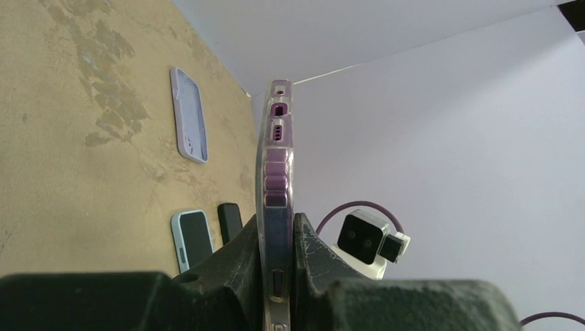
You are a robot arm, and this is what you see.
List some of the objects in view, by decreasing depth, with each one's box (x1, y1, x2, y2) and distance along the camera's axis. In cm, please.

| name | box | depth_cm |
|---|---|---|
| black rectangular object | [217, 203, 242, 245] | 52.6 |
| light purple phone case | [170, 68, 208, 163] | 47.7 |
| light blue smartphone | [171, 210, 213, 273] | 39.4 |
| black rectangular object | [337, 214, 384, 265] | 29.4 |
| black rectangular object | [379, 235, 404, 263] | 28.2 |

